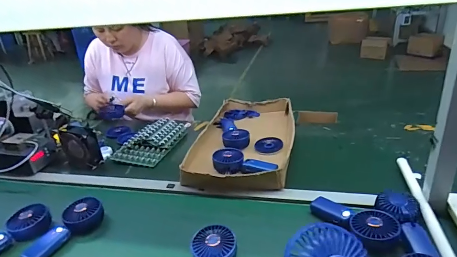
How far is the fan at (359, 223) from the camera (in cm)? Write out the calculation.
Edges: (311, 211), (401, 232)
Physical size ≈ 19.3 cm
Size in pixels = √((401 − 311)² + (232 − 211)²) = 92 px
Focal length ≈ 320 px
Distance = focal length × physical size ÷ size in pixels = 320 × 19.3 ÷ 92 = 67.1 cm
